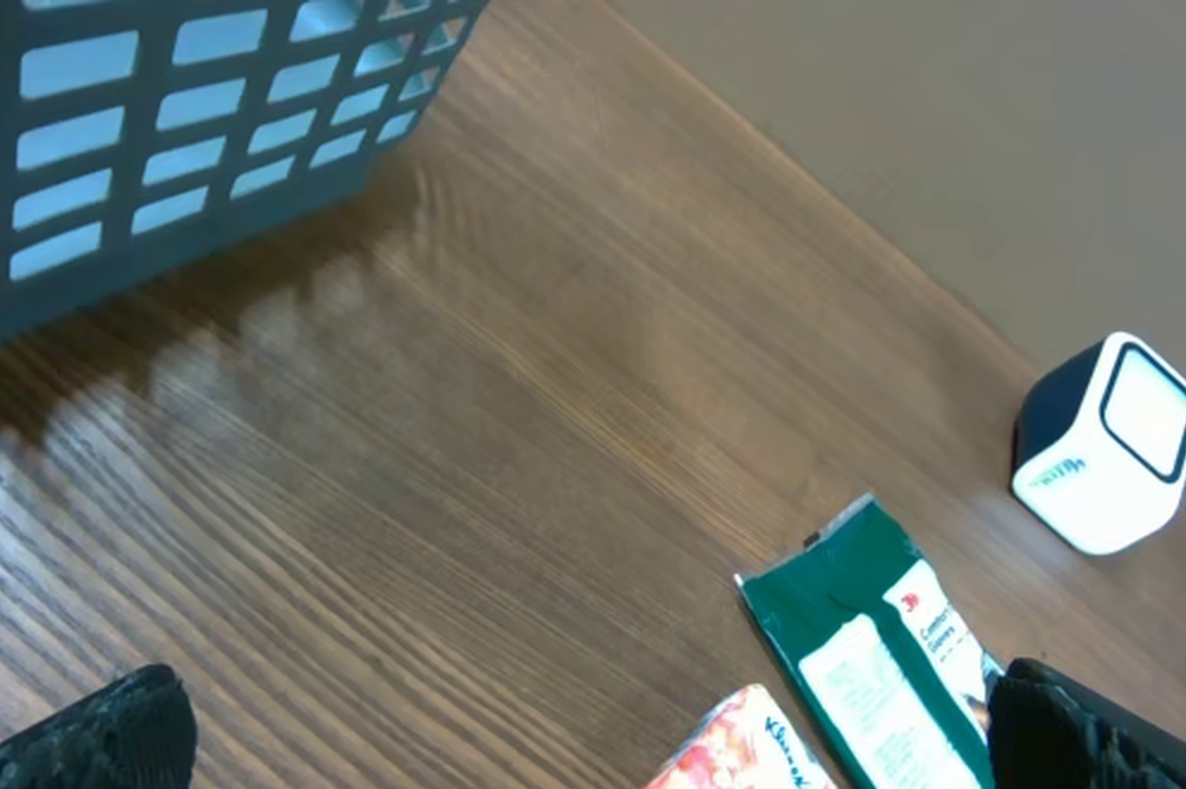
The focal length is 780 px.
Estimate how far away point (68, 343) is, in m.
0.259
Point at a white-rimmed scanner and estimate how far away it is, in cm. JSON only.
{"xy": [1105, 433], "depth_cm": 48.4}
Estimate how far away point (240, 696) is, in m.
0.230
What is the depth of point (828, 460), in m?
0.434
